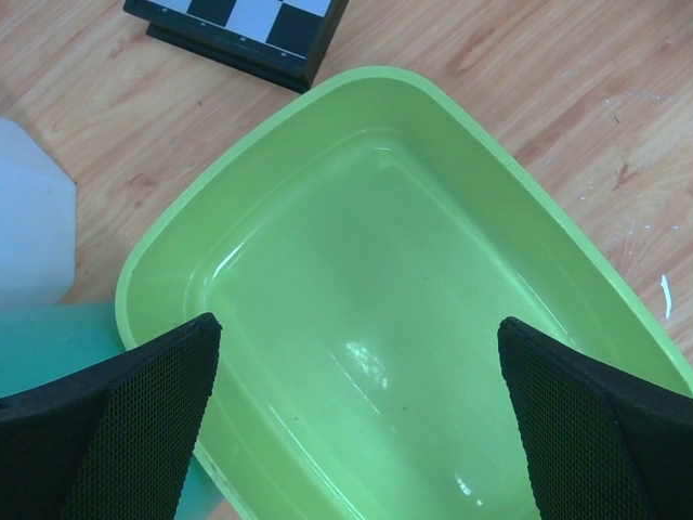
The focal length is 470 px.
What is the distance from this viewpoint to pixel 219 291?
0.395 metres

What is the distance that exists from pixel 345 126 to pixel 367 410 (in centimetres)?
22.6

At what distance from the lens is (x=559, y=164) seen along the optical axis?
373 mm

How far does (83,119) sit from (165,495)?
0.407m

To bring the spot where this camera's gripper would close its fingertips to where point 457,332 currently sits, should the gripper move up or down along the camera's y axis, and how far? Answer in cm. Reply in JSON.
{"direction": "down", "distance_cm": 3.8}

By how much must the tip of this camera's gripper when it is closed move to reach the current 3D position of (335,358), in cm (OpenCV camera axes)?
(-1.2, 6.0, 23.1)

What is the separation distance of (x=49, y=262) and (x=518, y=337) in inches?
15.15

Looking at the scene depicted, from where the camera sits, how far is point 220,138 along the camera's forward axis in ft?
1.328

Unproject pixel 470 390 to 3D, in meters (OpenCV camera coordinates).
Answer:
(0.098, 0.103, 0.367)

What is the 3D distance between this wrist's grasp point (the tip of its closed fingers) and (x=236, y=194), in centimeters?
23.3

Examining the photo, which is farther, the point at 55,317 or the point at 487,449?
the point at 487,449

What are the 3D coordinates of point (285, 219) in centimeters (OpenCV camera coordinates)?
(-5.1, -3.4, 39.4)

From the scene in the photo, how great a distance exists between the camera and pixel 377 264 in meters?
0.382

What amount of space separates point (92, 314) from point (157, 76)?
0.215 metres

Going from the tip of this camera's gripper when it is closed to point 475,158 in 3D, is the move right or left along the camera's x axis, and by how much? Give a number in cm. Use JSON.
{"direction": "right", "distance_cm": 8.6}

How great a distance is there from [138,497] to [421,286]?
0.988 ft

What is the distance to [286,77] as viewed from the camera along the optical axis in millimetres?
385

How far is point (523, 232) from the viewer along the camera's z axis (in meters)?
0.340

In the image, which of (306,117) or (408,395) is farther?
(408,395)

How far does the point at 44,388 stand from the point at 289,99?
0.355 metres

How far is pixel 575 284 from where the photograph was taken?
0.327m

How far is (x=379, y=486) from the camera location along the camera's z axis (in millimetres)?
369

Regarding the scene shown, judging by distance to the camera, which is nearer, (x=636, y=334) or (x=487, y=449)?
(x=636, y=334)

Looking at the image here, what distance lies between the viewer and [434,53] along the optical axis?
390mm

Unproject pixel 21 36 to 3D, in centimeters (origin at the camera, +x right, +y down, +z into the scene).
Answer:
(-29.7, -20.4, 43.2)
